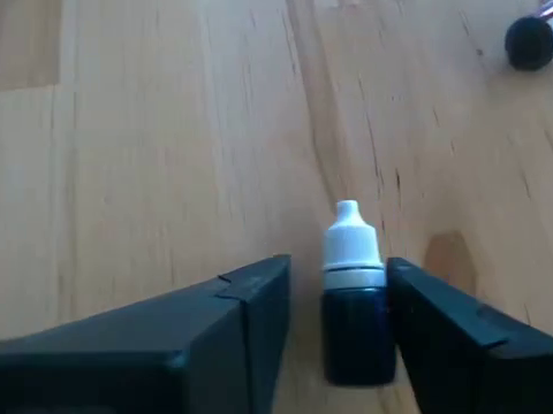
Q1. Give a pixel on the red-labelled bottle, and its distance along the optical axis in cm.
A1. This photo doesn't show any red-labelled bottle.

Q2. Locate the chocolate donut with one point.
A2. This photo doesn't show any chocolate donut.

Q3. Where in the image can you see the white cap?
A3. column 350, row 244

Q4. Locate the table with one point.
A4. column 106, row 151

